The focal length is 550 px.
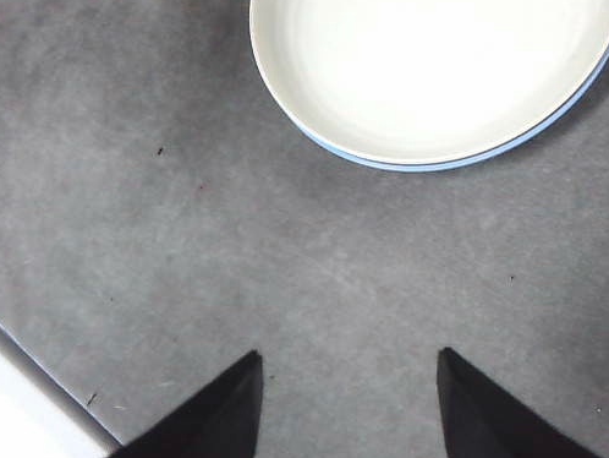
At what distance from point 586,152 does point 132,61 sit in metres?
0.30

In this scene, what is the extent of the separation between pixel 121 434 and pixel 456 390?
10.79 inches

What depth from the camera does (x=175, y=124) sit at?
37.3 centimetres

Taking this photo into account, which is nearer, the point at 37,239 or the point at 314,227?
the point at 314,227

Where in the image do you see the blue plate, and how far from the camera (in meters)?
(442, 164), 0.284 meters

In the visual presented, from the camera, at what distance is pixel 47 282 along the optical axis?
37.2 cm

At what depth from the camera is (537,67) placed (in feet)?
0.94

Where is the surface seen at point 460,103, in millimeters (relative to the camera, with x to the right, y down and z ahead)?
(85, -68, 296)

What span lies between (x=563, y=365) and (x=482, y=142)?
0.383 ft

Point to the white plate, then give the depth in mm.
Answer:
(435, 43), 314 mm

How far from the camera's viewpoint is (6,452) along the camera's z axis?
0.35 meters

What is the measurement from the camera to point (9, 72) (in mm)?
440

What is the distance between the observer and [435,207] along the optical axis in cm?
29.3

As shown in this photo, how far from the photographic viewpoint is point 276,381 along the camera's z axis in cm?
30.0

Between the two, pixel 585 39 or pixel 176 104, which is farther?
pixel 176 104

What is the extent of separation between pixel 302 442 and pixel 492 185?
16.7cm

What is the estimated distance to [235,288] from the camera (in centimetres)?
32.4

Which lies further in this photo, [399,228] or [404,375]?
[399,228]

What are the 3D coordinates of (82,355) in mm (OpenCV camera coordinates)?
(-134, 77, 347)
